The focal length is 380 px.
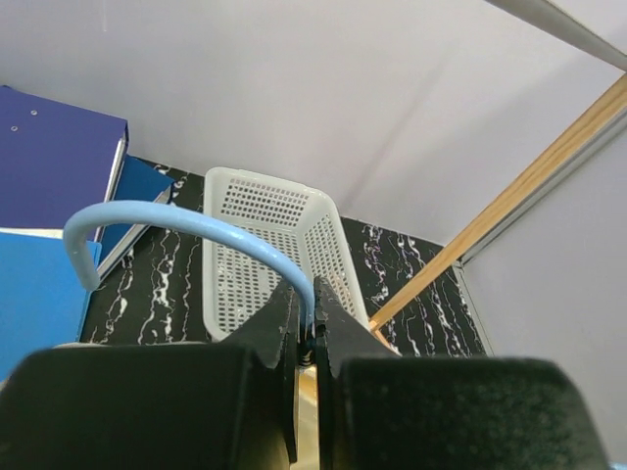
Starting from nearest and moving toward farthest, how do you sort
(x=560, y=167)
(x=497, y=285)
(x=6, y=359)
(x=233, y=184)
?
(x=6, y=359) → (x=233, y=184) → (x=560, y=167) → (x=497, y=285)

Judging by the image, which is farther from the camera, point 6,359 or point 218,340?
point 218,340

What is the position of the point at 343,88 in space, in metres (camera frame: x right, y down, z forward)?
(0.052, -0.275, 0.698)

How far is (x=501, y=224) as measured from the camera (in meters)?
1.003

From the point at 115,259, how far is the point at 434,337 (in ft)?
2.107

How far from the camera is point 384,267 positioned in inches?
35.47

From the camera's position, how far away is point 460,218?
1.005 m

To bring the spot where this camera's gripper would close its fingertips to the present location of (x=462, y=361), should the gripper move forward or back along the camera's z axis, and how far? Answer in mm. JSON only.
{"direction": "back", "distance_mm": 115}

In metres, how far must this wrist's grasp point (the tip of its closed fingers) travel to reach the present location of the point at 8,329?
0.493

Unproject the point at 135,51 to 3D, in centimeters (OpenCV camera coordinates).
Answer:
(-29.3, -30.7, 61.9)

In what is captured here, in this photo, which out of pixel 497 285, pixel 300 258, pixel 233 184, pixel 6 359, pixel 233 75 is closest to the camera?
pixel 6 359

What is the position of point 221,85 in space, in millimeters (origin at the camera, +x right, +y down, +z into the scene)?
(-165, -272, 675)

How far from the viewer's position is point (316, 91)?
0.699 metres

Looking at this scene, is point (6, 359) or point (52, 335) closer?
point (6, 359)

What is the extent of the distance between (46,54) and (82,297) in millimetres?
409

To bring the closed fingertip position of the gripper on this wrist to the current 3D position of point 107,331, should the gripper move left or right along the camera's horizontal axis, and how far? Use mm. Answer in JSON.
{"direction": "left", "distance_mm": 293}

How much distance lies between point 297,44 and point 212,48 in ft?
0.462

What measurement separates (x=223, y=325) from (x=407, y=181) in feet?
1.728

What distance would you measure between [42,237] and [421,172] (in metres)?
0.726

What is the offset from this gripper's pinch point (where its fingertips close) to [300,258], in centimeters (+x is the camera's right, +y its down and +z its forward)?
(-2.8, 2.3, 64.1)

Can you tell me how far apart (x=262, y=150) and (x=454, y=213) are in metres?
0.524

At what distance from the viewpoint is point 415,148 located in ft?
2.678

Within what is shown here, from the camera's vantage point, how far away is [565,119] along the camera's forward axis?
0.791 m

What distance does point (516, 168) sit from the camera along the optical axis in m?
0.885

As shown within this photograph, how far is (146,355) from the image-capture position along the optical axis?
0.035m

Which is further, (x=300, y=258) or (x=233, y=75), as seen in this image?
(x=300, y=258)

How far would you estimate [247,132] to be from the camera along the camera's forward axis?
0.754 meters
